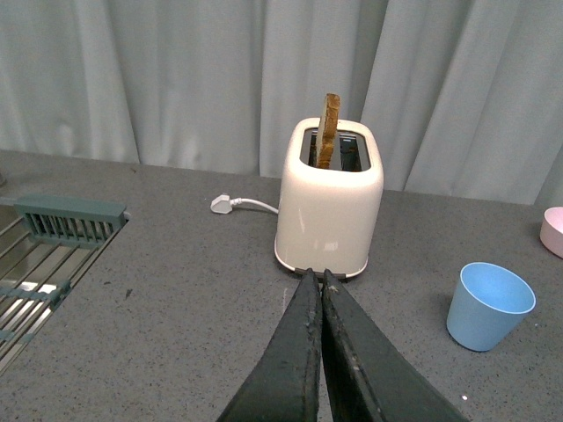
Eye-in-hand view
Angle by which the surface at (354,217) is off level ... 89 degrees
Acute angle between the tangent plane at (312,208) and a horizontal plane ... 88 degrees
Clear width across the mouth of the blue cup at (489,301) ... 0.074 m
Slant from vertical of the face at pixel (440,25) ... 2 degrees
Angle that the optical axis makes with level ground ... 32 degrees
